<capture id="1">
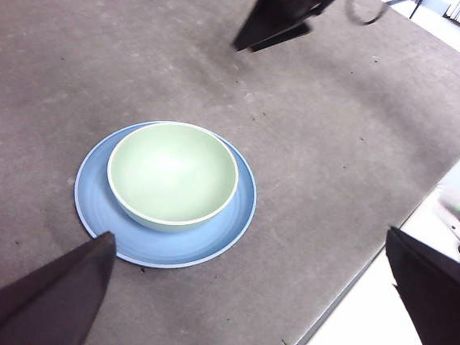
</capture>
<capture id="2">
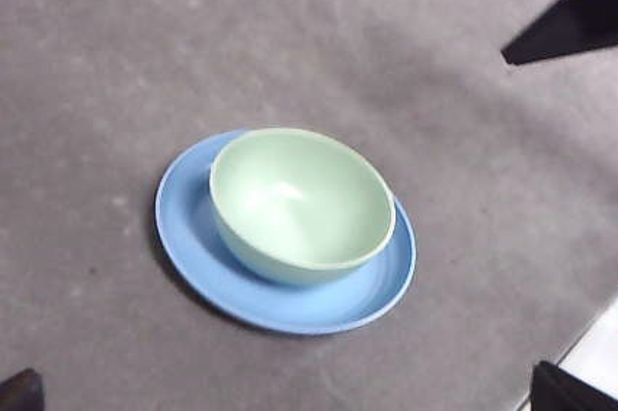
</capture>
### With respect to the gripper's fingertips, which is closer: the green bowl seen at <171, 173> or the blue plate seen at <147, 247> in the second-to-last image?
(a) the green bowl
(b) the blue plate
b

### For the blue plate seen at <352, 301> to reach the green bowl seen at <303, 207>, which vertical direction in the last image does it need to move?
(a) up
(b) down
a

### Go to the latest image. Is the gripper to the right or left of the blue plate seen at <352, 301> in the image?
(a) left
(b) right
a

